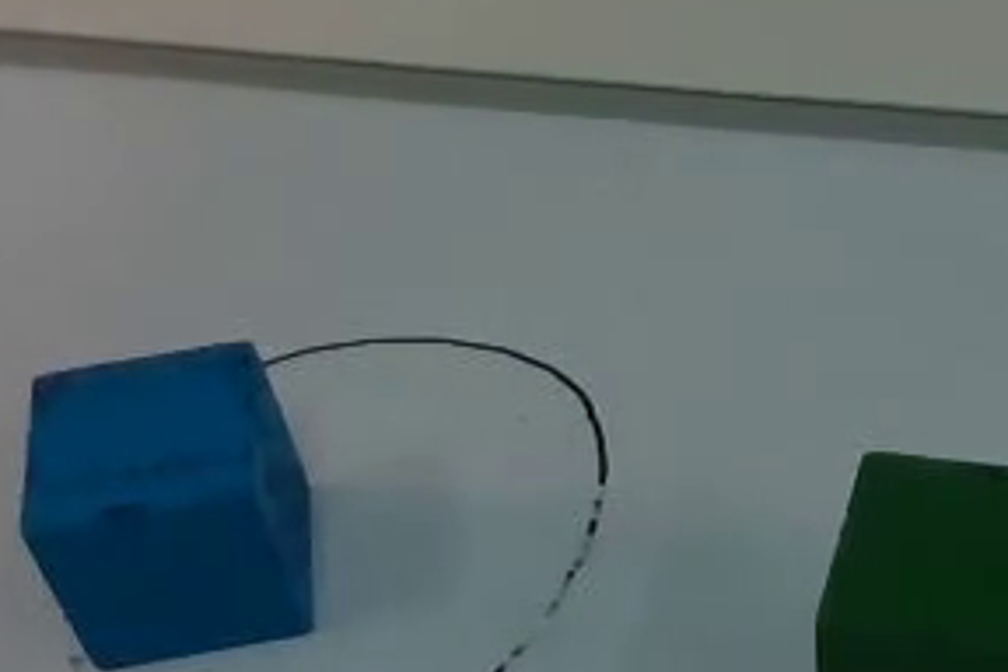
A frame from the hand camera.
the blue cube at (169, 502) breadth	6 cm
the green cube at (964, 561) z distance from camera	42 cm
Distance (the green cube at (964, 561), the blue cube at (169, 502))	17 cm
